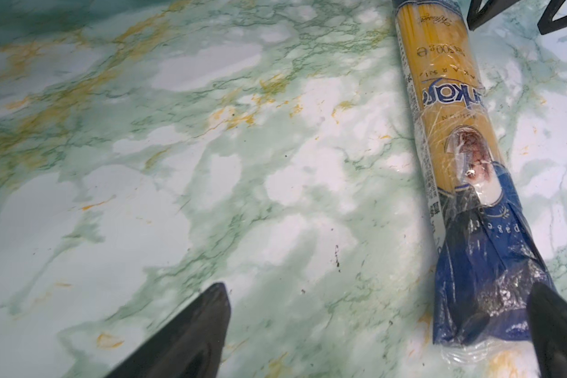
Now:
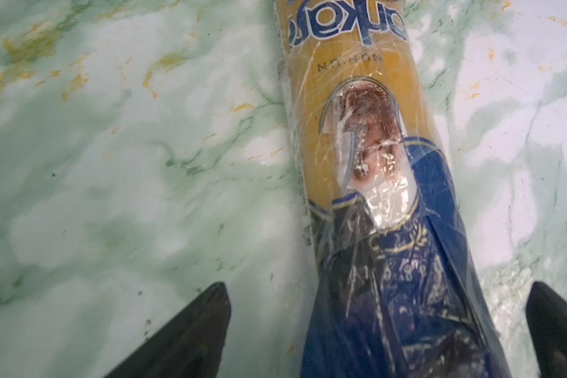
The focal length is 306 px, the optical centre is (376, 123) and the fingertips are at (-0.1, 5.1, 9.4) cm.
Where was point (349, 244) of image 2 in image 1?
[466, 209]
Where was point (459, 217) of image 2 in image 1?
[523, 214]
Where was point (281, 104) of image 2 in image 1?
[408, 138]
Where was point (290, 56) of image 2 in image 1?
[424, 110]
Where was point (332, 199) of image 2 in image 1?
[454, 186]
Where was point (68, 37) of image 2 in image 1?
[291, 84]
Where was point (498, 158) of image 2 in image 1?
[542, 194]
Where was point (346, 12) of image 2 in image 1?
[457, 91]
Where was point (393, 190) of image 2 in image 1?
[489, 186]
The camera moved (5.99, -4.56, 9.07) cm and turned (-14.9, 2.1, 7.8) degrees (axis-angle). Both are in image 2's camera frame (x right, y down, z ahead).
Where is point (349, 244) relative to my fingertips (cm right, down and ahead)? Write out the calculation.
Match in image 1: (466, 209)
Lens distortion: small
With the camera's turn undone = (466, 209) rotated by (14.9, -2.1, -7.8) degrees = (456, 115)
Parallax in y = 115 − 244 = -129 px
Pixels from centre = 115 − 123 = -8 px
Depth = (focal length × move down − pixels from centre × move ahead) ÷ parallax = (306 × (-4.56) − (-8) × 9.07) ÷ (-129) = (-1395.36 − (-72.56)) ÷ (-129) = -1322.8 ÷ (-129) = 10.3 cm
Right of the camera ≈ -0.9 cm
Down from the camera ≈ 3.8 cm
From the fingertips = (right, down, depth) − fingertips = (-0.9, 3.8, 10.3) − (-0.1, 5.1, 9.4) = (-0.8, -1.3, 0.9) cm
Would closing now pinch that exact spot? maybe
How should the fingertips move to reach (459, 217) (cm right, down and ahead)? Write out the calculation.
Match in image 1: (523, 214)
Lens distortion: small
With the camera's turn undone = (523, 214) rotated by (14.9, -2.1, -7.8) degrees = (510, 113)
Parallax in y = 113 − 217 = -104 px
Pixels from centre = 113 − 123 = -10 px
Depth = (focal length × move down − pixels from centre × move ahead) ÷ parallax = (306 × (-4.56) − (-10) × 9.07) ÷ (-104) = (-1395.36 − (-90.7)) ÷ (-104) = -1304.66 ÷ (-104) = 12.5 cm
Right of the camera ≈ 3.4 cm
Down from the camera ≈ 3.7 cm
From the fingertips = (right, down, depth) − fingertips = (3.4, 3.7, 12.5) − (-0.1, 5.1, 9.4) = (3.5, -1.4, 3.1) cm
Would closing now pinch that exact spot? no
